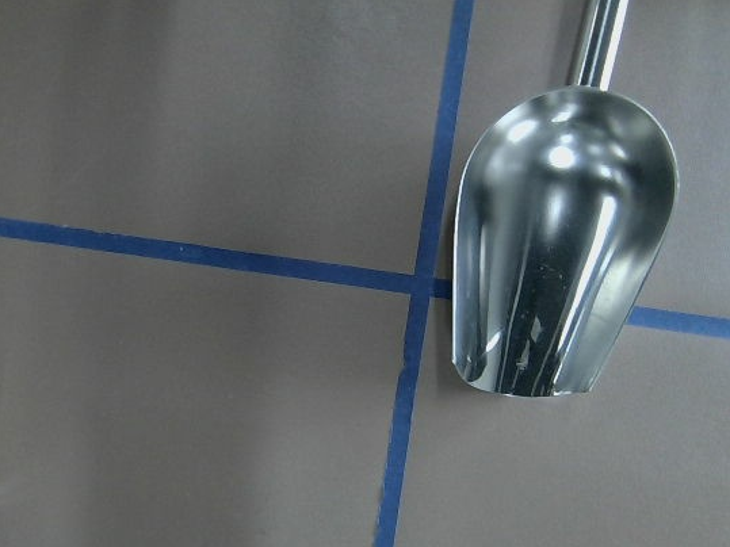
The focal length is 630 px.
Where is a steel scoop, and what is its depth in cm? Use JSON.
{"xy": [562, 245], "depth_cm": 29.2}
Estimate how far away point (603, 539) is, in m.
0.323
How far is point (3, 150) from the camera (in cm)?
32.8
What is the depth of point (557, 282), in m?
0.296
